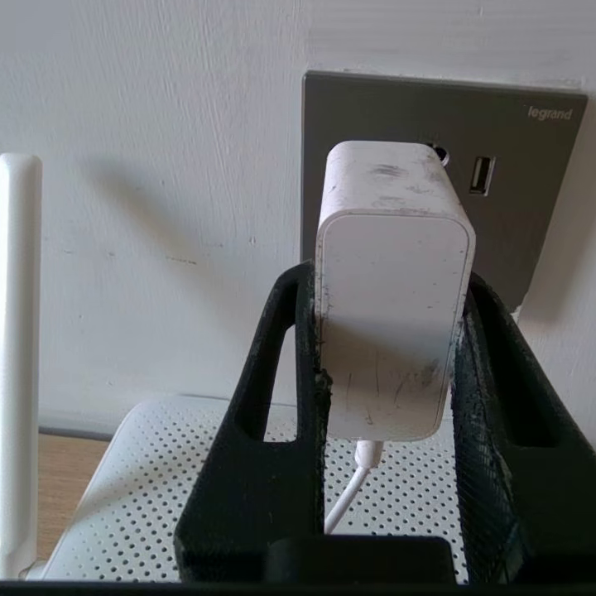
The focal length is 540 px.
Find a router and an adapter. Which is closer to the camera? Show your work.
Router: pixel (151, 496), depth ≈ 21.3 cm
Adapter: pixel (393, 290), depth ≈ 10.5 cm
Compare the depths: 10.5 < 21.3
Closer: adapter
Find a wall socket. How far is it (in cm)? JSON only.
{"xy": [531, 175], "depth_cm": 17.3}
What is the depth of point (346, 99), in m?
0.163
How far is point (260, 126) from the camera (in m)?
0.179
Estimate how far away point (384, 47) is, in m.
0.166
